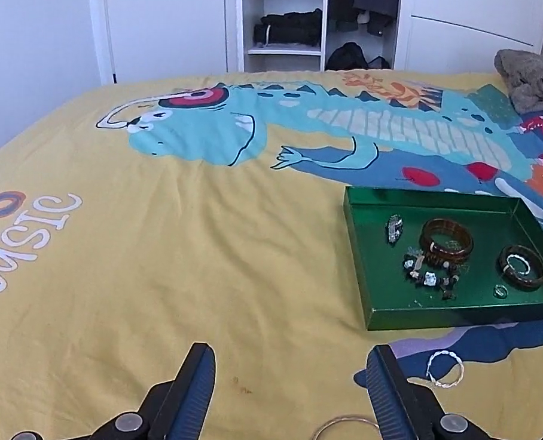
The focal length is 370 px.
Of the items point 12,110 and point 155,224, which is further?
point 12,110

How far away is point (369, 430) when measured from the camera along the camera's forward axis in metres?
0.28

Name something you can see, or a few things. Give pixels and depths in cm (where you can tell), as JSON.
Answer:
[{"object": "bead bracelet", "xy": [429, 273]}, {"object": "dark bangle", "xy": [522, 267]}, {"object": "amber bangle", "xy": [448, 238]}, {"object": "green tray", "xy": [408, 320], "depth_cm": 34.6}, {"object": "twisted silver ring", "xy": [445, 370]}]

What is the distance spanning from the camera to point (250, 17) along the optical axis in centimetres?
163.0

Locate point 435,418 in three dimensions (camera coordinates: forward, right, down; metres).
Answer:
(0.072, 0.039, 0.047)

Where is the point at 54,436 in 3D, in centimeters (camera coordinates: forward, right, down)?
(24.5, -19.8, 18.6)

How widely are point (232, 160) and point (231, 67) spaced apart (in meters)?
1.78

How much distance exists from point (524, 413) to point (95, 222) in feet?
1.97

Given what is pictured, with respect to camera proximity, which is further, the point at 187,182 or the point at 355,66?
the point at 355,66

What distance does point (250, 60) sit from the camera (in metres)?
1.71

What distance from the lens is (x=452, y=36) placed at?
4.507 ft

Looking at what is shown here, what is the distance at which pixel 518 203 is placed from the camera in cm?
50.2

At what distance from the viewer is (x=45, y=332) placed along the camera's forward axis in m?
0.34

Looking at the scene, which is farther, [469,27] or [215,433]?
[469,27]

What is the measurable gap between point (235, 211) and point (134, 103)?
2.188 ft

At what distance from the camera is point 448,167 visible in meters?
0.62

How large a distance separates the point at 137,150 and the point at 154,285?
38.3cm

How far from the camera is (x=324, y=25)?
1525mm
